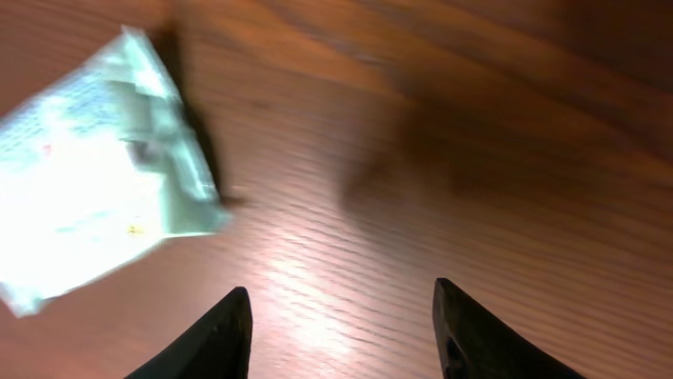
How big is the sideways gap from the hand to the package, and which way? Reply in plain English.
I'd say 8.5 centimeters left.
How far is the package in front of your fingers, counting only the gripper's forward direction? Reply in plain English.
4.3 centimeters.
